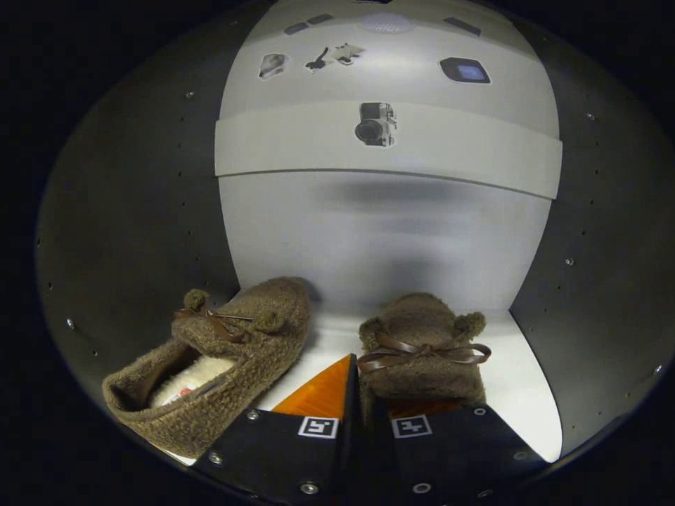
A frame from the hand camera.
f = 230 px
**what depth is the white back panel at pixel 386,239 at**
About 7.8in.

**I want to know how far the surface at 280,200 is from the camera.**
Around 7.8in.

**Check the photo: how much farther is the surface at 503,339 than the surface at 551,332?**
Looks like 1.9in.

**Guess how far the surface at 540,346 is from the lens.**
5.4in, roughly.

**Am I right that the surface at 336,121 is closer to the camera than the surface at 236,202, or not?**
yep

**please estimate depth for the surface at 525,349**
I'd estimate 6.1in.

